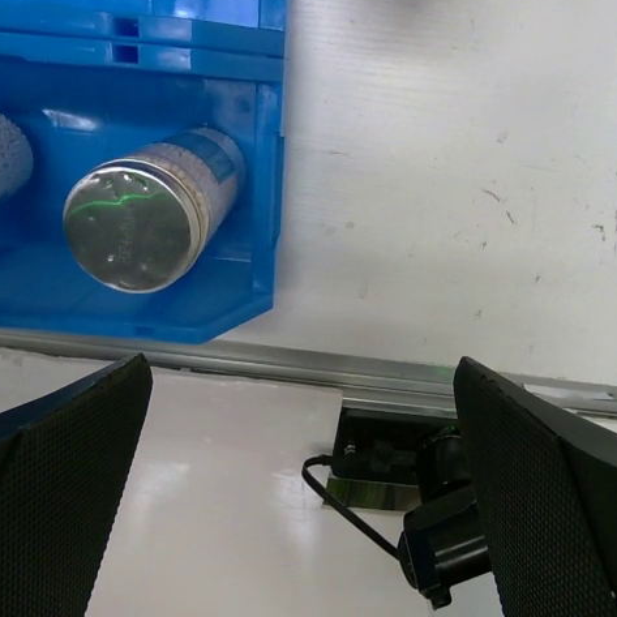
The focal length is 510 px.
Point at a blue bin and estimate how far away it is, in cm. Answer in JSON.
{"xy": [89, 101], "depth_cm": 33.6}
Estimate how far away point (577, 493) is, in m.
0.078
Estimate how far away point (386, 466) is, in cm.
45.6
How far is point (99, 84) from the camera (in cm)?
33.1
